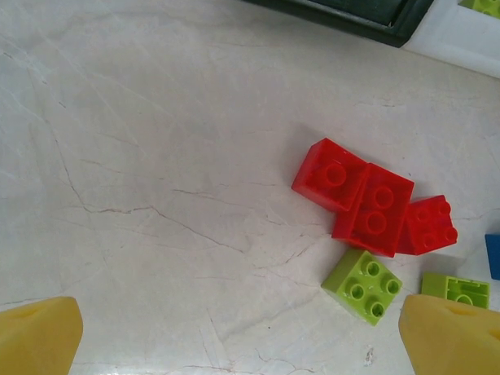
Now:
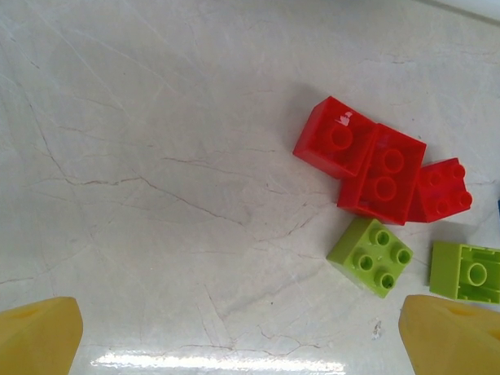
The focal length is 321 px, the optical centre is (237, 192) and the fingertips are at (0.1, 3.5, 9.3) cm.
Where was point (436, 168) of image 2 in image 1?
[424, 204]
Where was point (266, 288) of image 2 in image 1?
[264, 313]
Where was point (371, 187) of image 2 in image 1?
[363, 221]
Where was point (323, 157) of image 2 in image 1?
[319, 193]
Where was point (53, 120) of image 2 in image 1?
[75, 153]
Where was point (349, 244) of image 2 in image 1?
[343, 273]
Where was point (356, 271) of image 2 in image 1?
[348, 299]
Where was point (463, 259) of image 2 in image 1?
[450, 291]
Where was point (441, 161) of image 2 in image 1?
[428, 198]
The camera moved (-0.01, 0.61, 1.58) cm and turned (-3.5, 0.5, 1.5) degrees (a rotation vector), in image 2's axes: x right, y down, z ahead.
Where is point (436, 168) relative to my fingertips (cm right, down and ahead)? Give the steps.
Same point in image 1: (424, 204)
Lens distortion: small
With the camera's turn undone = (424, 204) rotated by (3.5, -0.5, -1.5) degrees = (420, 180)
Shift in x = 420 - 436 = -16 px
Pixels from centre = 420 - 237 = 183 px
Depth = (focal length * move right - pixels from centre * move ahead) / shift = (321 * (-0.01) - 183 * 1.58) / (-16) = (-3.21 - 289.14) / (-16) = -292.35 / (-16) = 18.3 cm
Right of the camera ≈ 11.6 cm
Down from the camera ≈ -1.4 cm
From the fingertips = (right, down, depth) - fingertips = (11.6, -1.4, 18.3) - (0.1, 3.5, 9.3) = (11.5, -4.9, 9.0) cm
Between the fingers? no
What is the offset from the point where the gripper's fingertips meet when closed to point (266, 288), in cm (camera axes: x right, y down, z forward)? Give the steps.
Same point in image 1: (264, 313)
Lens distortion: small
With the camera's turn undone = (264, 313) rotated by (3.5, -0.5, -1.5) degrees = (263, 290)
Shift in x = 263 - 266 = -3 px, too small to triangulate
Depth ≈ 17.7 cm
Right of the camera = (x - centre x) * depth / focal length = (266 - 237) * 17.7 / 321 = 1.6 cm
Down from the camera = (y - centre y) * depth / focal length = (288 - 192) * 17.7 / 321 = 5.3 cm
From the fingertips = (right, down, depth) - fingertips = (1.6, 5.3, 17.7) - (0.1, 3.5, 9.3) = (1.5, 1.8, 8.4) cm
Between the fingers? no
